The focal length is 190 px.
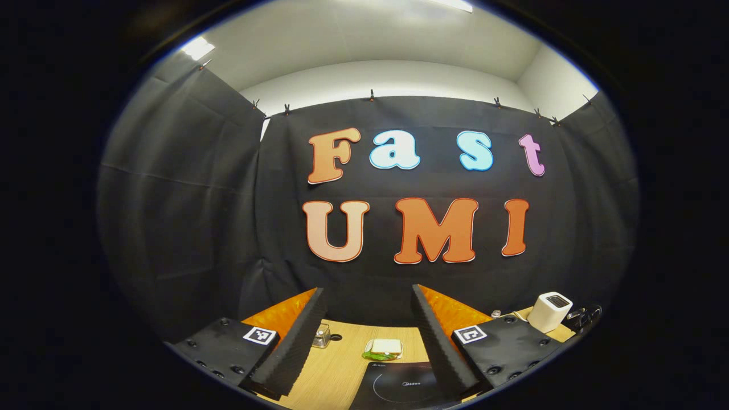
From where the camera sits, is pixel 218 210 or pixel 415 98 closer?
pixel 218 210

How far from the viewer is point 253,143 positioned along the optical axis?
31.48 inches

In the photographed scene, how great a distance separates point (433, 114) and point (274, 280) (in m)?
1.20

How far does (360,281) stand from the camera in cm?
71.0

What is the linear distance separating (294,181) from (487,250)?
0.93m

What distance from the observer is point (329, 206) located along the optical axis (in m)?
0.75

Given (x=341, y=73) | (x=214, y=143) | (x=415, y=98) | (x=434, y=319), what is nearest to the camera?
(x=434, y=319)

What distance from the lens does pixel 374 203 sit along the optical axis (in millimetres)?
722

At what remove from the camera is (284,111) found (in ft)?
2.96

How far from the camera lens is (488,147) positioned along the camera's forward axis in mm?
648

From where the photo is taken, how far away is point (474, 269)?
604mm

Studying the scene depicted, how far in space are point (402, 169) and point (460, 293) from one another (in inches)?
25.59

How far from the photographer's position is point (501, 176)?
61.8 cm

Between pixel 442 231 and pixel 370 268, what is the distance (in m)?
0.34

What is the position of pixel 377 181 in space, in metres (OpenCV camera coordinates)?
(0.058, -0.108, 0.729)

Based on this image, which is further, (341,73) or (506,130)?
(341,73)

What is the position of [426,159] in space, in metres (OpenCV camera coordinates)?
(0.263, -0.218, 0.702)

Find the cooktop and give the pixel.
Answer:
[398,387]
